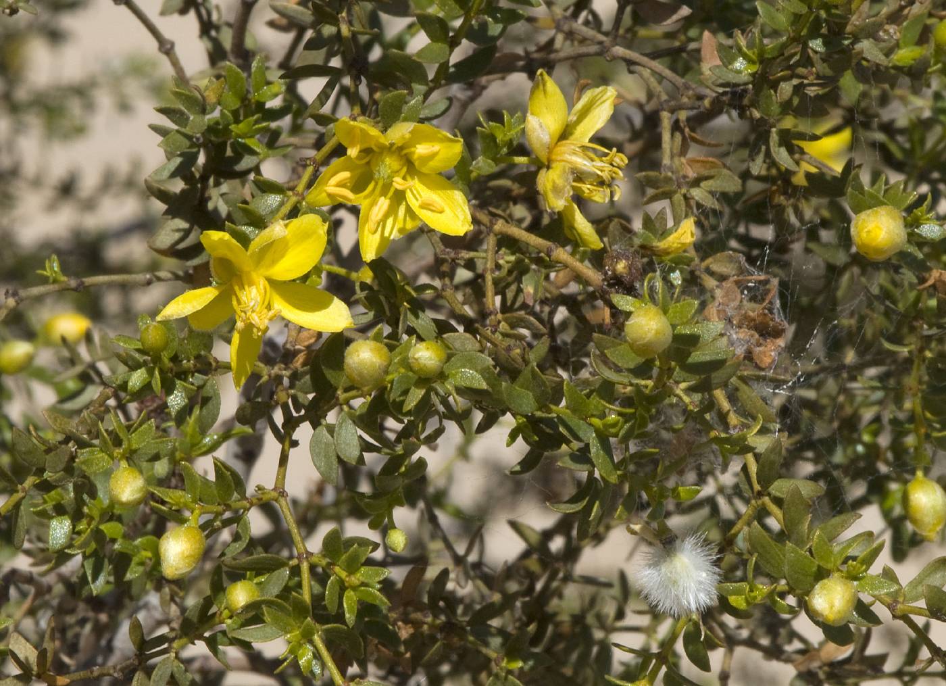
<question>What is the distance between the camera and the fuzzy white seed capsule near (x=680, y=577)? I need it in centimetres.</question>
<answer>17.7</answer>
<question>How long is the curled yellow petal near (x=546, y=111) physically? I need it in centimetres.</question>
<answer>1.1</answer>
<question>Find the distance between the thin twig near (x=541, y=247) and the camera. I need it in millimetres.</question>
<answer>176</answer>
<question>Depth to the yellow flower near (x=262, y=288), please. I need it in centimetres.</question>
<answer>17.1</answer>
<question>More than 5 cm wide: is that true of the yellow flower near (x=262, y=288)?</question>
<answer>no</answer>
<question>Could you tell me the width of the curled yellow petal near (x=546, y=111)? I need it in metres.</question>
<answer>0.005</answer>
